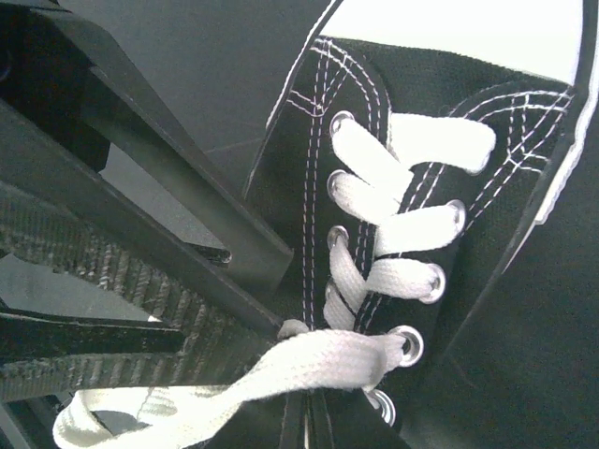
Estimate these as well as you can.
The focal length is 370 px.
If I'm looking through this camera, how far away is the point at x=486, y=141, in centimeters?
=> 8.0
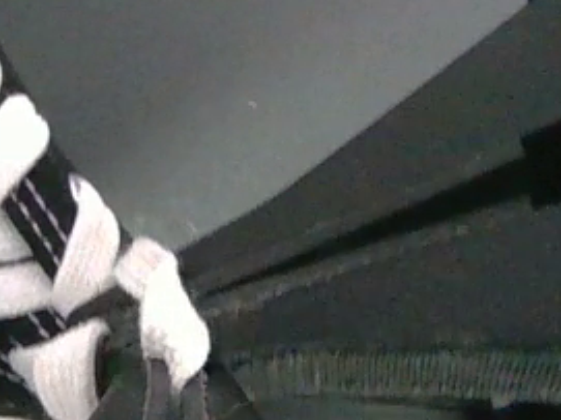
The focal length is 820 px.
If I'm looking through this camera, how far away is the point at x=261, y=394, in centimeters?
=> 9.8
